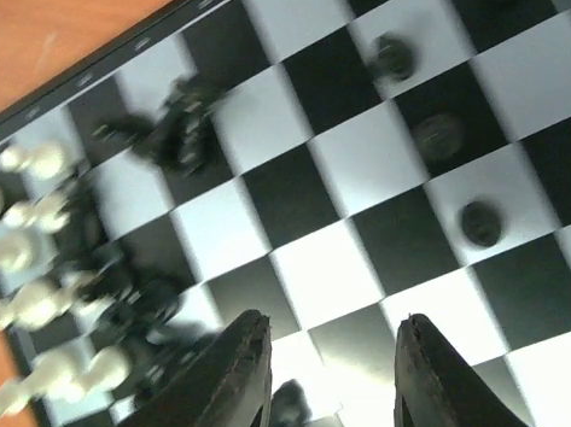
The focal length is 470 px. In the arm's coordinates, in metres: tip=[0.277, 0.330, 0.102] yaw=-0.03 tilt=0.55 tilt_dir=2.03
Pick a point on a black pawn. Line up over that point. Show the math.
Black pawn: pixel (481, 221)
Going straight down, the gripper lands at: (397, 262)
Gap right in the picture ≈ 0.028 m
Gap up in the picture ≈ 0.016 m
Picture right, in the arm's axes = (cos(yaw), sin(yaw)) = (cos(-0.03), sin(-0.03)) = (1.000, -0.030)
Picture up, in the arm's axes = (-sin(yaw), cos(yaw)) = (0.030, 1.000)
Move = gap right · picture right + gap up · picture up = 0.028 · (1.000, -0.030) + 0.016 · (0.030, 1.000) = (0.028, 0.015) m
Target = tip + move = (0.277, 0.330) + (0.028, 0.015) = (0.305, 0.345) m
Distance to move = √(0.028² + 0.015²) = 0.032 m
Already lined up (within 0.02 m)? 0.032 ≥ 0.02, so no
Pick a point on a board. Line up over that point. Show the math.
Board: pixel (316, 223)
Going straight down, the gripper lands at: (397, 262)
Gap right in the picture ≈ -0.029 m
Gap up in the picture ≈ 0.013 m
Picture right, in the arm's axes = (cos(yaw), sin(yaw)) = (cos(-0.03), sin(-0.03)) = (1.000, -0.030)
Picture up, in the arm's axes = (-sin(yaw), cos(yaw)) = (0.030, 1.000)
Move = gap right · picture right + gap up · picture up = -0.029 · (1.000, -0.030) + 0.013 · (0.030, 1.000) = (-0.029, 0.014) m
Target = tip + move = (0.277, 0.330) + (-0.029, 0.014) = (0.248, 0.344) m
Distance to move = √((-0.029)² + 0.014²) = 0.032 m
Already lined up (within 0.02 m)? 0.032 ≥ 0.02, so no
